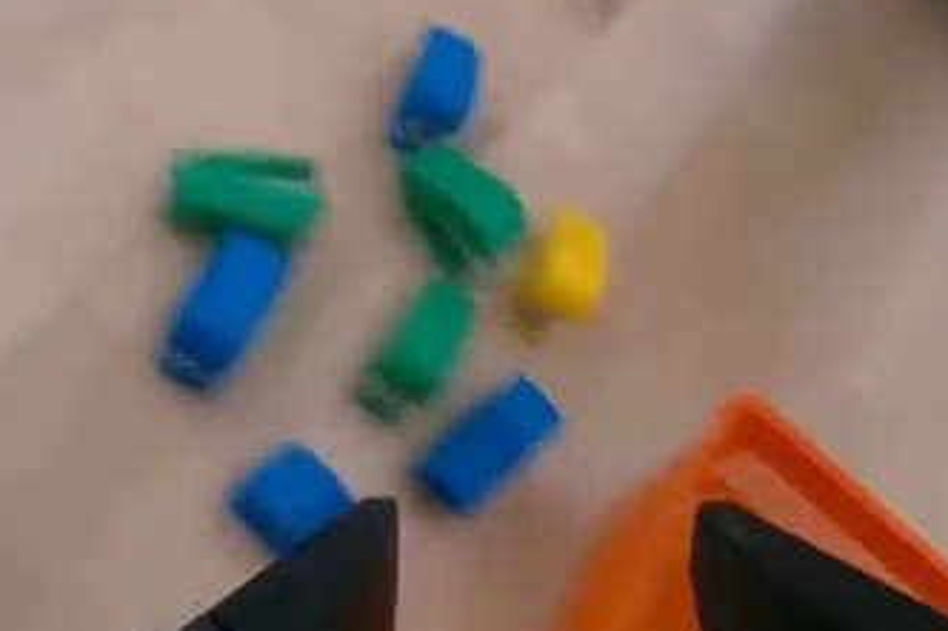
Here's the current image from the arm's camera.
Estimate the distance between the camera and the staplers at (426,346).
I'd say 9.1 in.
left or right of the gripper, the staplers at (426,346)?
For the staplers at (426,346), it's left.
